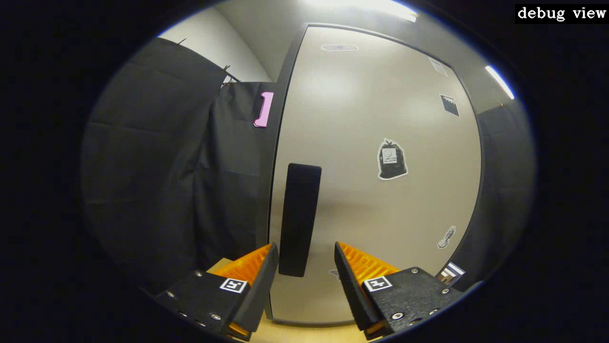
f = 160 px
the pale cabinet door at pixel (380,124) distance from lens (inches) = 6.6
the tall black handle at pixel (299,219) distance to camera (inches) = 5.9
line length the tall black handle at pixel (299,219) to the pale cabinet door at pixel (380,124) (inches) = 6.2
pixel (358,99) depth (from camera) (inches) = 6.6
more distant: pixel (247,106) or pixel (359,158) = pixel (247,106)
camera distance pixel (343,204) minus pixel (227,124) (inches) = -31.1
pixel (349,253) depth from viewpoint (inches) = 4.7
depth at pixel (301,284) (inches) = 6.9
